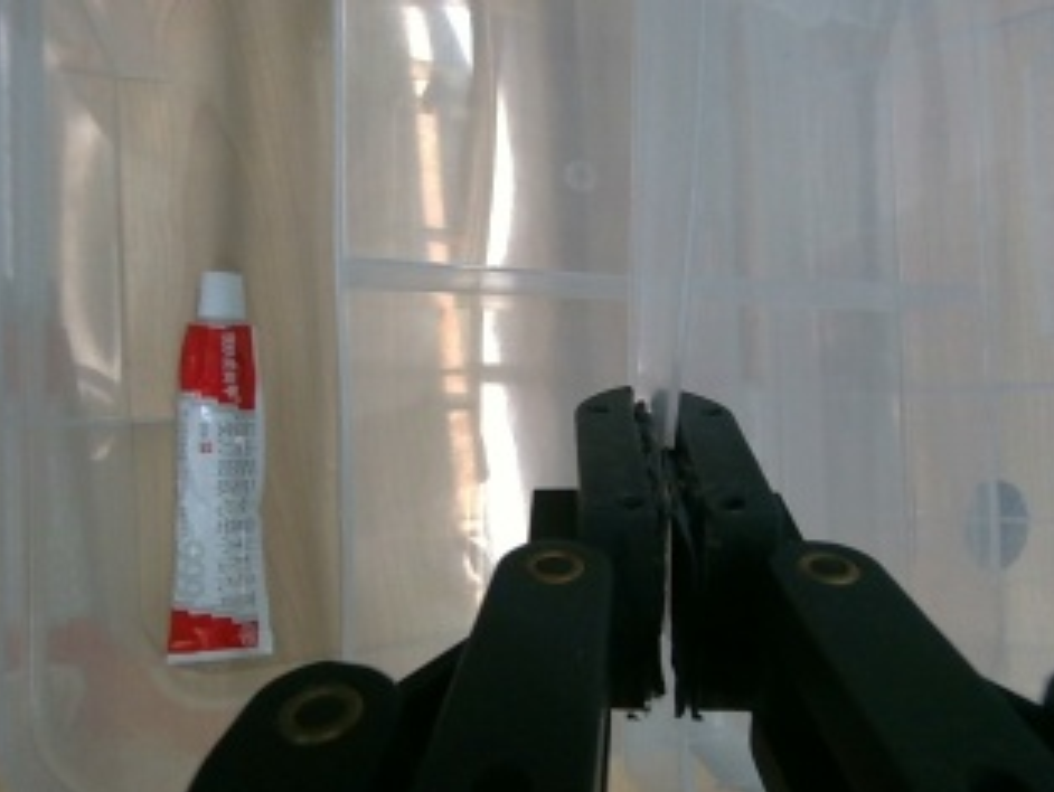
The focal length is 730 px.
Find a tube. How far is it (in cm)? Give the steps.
Position in the image: (219, 468)
Opposite edges: (219, 273), (219, 659)
Apparent size = 659 − 273 = 386 px
Real size ≈ 13.6 cm
Depth = focal length × real size ÷ apparent size = 730 × 13.6 ÷ 386 = 25.7 cm
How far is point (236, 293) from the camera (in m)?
0.253
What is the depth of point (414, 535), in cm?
28.7
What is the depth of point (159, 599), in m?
0.253
